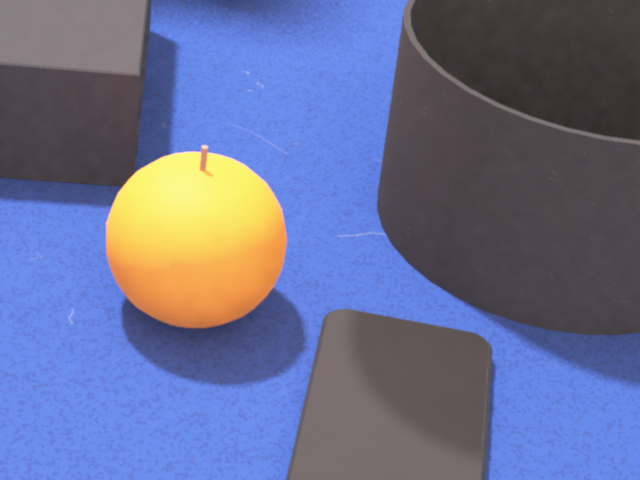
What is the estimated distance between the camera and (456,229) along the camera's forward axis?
1.855 feet

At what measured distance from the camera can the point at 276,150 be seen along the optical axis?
66.2 cm

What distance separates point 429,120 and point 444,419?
0.418ft

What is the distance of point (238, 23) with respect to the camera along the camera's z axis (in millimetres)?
771

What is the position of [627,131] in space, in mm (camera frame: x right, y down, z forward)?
(155, -55, 685)

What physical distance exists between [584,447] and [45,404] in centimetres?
20.2

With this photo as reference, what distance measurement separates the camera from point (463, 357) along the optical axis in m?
0.54

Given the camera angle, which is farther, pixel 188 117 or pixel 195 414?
pixel 188 117

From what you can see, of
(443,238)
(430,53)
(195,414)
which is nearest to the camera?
(195,414)

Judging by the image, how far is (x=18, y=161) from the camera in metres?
0.61

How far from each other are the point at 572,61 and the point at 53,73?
26.0 cm

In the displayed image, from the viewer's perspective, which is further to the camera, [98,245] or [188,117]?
[188,117]

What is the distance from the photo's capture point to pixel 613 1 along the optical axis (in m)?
0.66

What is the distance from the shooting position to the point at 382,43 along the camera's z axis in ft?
2.53

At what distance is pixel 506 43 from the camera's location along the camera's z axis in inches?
26.38

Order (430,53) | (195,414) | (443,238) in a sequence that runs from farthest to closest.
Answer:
(430,53), (443,238), (195,414)

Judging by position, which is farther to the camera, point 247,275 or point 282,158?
point 282,158

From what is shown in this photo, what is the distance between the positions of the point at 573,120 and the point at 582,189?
0.17m

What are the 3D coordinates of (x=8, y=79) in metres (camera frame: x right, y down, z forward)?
(-0.134, -0.069, 0.584)

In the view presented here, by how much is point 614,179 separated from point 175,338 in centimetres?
18.2

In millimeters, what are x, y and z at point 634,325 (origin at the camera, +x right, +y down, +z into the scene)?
(133, 36, 573)

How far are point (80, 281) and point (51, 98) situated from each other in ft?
0.28

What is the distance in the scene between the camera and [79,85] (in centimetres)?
58.7
